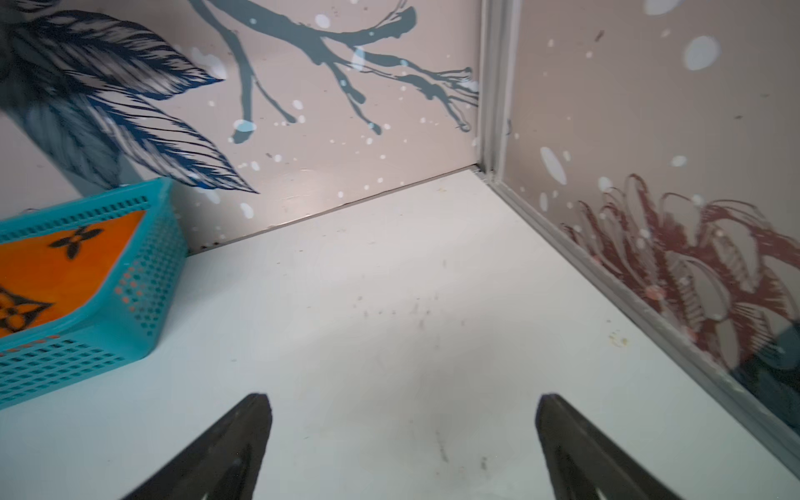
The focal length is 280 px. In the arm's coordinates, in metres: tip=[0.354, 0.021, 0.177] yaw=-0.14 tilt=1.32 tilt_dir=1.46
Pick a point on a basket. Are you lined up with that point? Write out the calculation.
Basket: at (86, 346)
Spot straight below the gripper: below the image
Gap right in the image ≈ -0.337 m
Gap up in the image ≈ 0.113 m
Image right, in the arm's axes = (cos(yaw), sin(yaw)) = (cos(-0.14), sin(-0.14)) = (0.990, -0.140)
Image up, in the arm's axes = (-sin(yaw), cos(yaw)) = (0.140, 0.990)
Move = gap right · image right + gap up · image up = -0.337 · (0.990, -0.140) + 0.113 · (0.140, 0.990) = (-0.318, 0.159) m
Target = tip + move = (0.354, 0.021) + (-0.318, 0.159) = (0.036, 0.180) m
Distance to move = √((-0.318)² + 0.159²) = 0.356 m
Lined up (within 0.02 m)? 0.356 ≥ 0.02, so no
